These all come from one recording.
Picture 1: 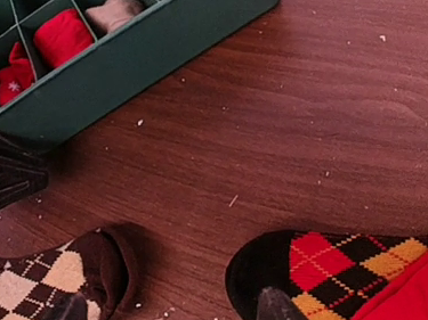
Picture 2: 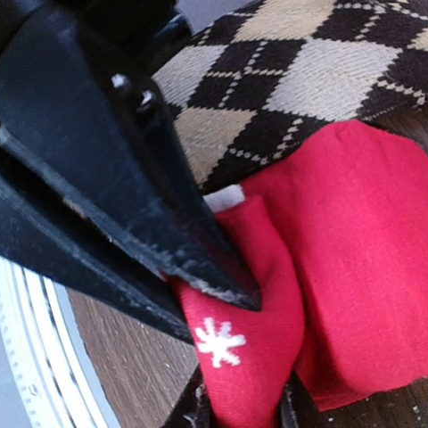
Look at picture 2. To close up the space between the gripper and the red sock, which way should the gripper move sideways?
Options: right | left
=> right
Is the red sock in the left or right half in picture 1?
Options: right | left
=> left
